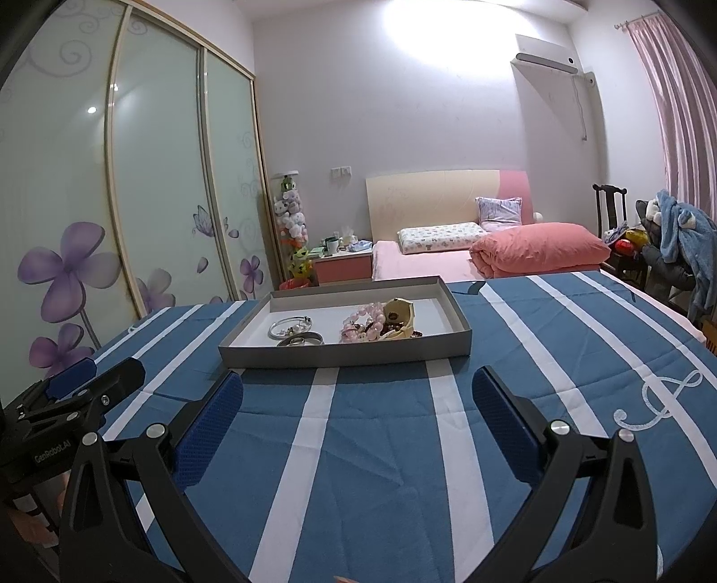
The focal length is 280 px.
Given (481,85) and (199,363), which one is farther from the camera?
(481,85)

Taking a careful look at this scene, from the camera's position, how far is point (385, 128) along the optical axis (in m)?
2.052

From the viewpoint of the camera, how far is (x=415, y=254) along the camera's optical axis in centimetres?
188.3

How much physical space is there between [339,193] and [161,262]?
1592 mm

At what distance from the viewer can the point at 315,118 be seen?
205.4 centimetres

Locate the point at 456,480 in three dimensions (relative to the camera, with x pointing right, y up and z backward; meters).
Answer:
(0.073, -0.141, -0.161)

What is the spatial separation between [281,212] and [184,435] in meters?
2.281

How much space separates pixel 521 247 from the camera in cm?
110.3

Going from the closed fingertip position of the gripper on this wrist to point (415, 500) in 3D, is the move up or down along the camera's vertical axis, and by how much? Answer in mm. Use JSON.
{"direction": "down", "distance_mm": 113}

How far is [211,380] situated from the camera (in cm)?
32.0

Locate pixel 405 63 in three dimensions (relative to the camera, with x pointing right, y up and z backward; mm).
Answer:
(413, 2002, -1806)

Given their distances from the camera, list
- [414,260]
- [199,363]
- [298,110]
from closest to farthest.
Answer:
[199,363] < [414,260] < [298,110]

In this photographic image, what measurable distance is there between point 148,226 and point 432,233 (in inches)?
71.64

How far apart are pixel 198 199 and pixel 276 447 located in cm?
159.9

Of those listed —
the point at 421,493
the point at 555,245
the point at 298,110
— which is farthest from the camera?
the point at 298,110

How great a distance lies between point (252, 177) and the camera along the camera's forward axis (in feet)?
6.728

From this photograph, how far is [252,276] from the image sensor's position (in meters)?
1.978

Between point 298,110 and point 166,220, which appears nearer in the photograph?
point 166,220

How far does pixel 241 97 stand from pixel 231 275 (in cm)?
153.4

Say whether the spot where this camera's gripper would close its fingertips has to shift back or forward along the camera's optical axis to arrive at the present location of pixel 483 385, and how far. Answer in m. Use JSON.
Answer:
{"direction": "back", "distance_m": 0.033}

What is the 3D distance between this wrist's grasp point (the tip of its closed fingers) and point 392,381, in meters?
0.174

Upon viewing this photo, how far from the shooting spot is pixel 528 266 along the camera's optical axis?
1080 millimetres

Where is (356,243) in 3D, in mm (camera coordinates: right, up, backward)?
(-13, 391, -2250)

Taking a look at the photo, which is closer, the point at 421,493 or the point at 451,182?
the point at 421,493

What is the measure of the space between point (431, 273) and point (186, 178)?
1490 millimetres

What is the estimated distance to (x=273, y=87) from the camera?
195.2cm

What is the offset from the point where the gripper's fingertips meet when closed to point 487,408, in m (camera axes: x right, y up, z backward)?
(0.049, -0.009, 0.038)
